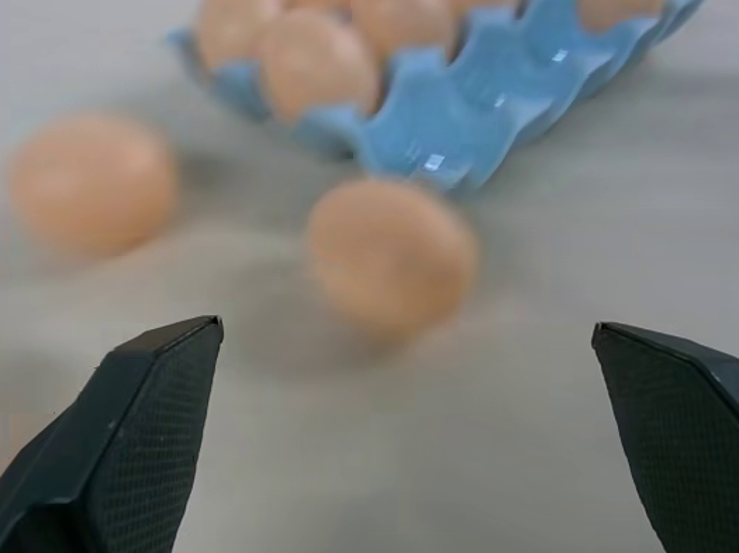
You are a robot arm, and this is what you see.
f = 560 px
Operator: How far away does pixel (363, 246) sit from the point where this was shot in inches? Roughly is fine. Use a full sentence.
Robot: The distance between the camera and pixel (363, 246) comes out to 6 inches.
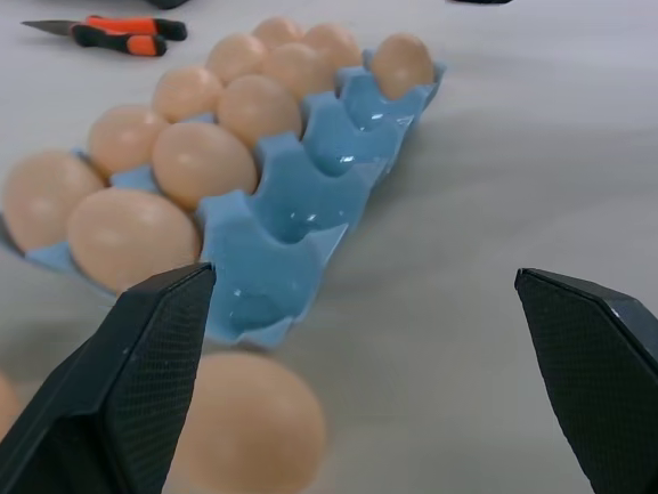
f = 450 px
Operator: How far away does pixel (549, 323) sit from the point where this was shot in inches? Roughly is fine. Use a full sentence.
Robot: The distance between the camera and pixel (549, 323) comes out to 4 inches.
